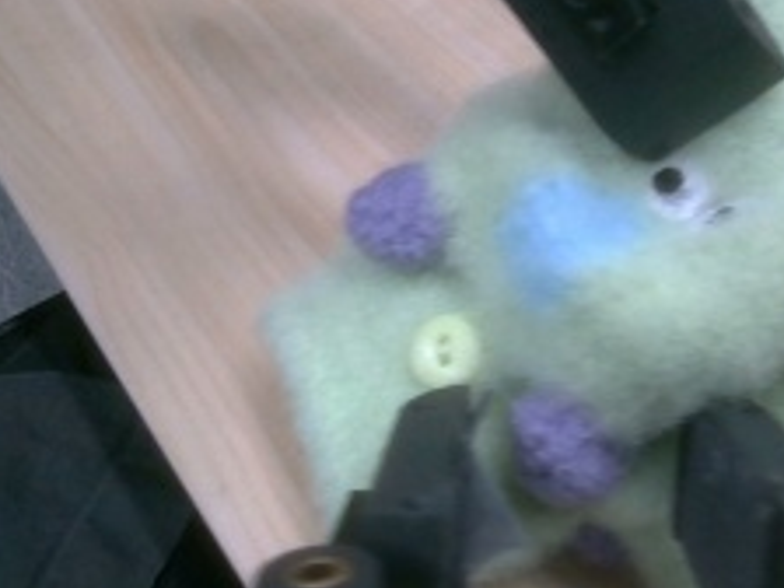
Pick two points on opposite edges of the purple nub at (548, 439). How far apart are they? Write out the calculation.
Real size ≈ 1.6 cm
Opposite edges: (512, 404), (604, 495)
Size in the image = √((604 - 512)² + (495 - 404)²) = 129 px
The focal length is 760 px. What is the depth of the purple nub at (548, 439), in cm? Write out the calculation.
Depth = focal length × real size / size in the image = 760 × 1.6 / 129 = 9.4 cm
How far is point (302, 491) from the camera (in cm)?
14.1
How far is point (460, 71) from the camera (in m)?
0.191
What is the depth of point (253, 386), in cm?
15.3
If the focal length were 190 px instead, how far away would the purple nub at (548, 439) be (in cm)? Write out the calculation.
Depth = focal length × real size / size in the image = 190 × 1.6 / 129 = 2.4 cm
